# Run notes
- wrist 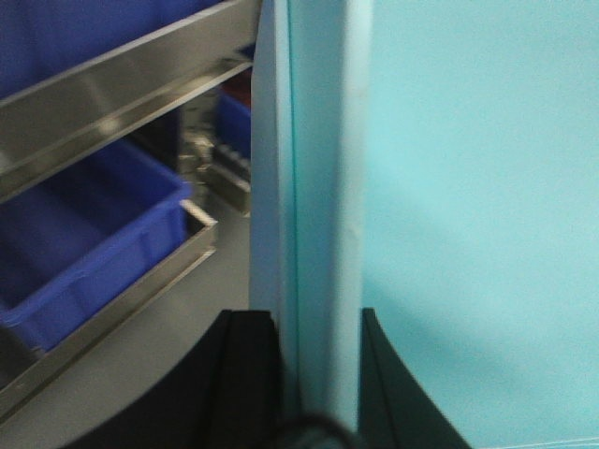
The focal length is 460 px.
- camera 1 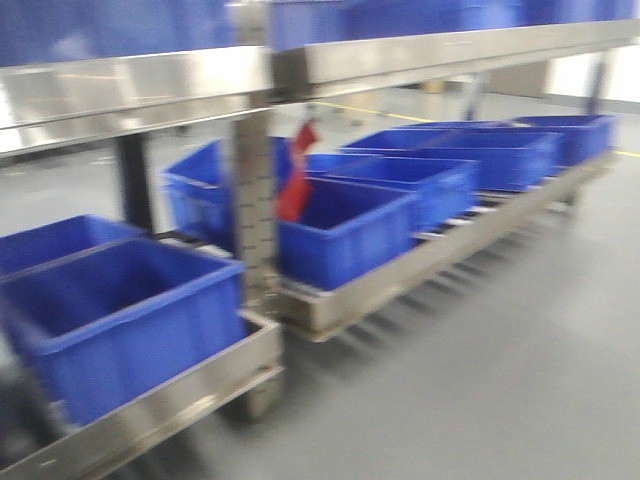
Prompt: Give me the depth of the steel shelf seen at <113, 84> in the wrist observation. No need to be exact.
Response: 49 centimeters.

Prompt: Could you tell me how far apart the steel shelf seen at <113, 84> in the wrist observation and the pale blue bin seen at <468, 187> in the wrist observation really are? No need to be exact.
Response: 42 centimeters.

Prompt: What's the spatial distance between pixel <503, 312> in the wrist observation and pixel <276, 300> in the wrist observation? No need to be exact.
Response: 13 centimeters.

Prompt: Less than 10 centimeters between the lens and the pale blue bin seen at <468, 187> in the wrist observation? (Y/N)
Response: N.

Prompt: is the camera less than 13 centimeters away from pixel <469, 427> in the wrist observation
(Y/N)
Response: N.

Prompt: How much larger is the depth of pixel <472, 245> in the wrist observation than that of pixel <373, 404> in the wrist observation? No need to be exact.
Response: 11 centimeters.

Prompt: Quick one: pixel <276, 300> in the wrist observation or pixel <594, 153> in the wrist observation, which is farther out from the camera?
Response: Pixel <594, 153> in the wrist observation.

